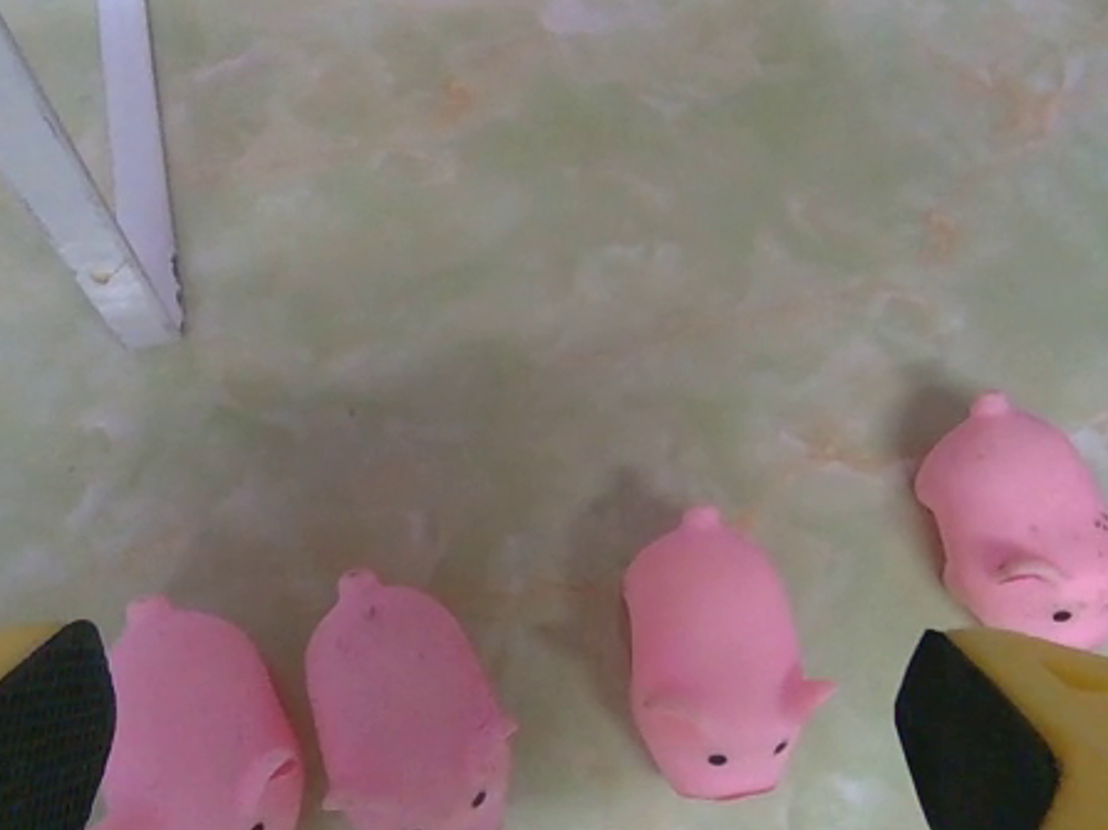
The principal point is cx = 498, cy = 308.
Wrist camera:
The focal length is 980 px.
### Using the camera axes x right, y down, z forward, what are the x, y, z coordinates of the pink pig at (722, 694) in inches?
[1.5, 2.5, 6.4]

